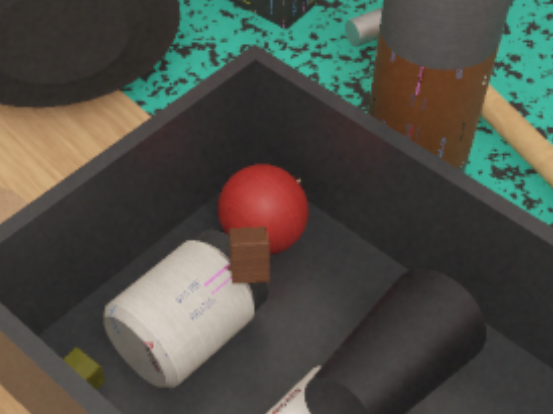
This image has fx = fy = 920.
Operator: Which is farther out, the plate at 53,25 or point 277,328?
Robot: the plate at 53,25
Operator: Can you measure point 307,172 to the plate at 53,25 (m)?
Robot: ~0.33 m
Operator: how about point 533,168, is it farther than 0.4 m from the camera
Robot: yes
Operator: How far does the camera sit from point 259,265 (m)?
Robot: ~0.62 m
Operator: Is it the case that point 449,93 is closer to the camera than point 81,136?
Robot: yes
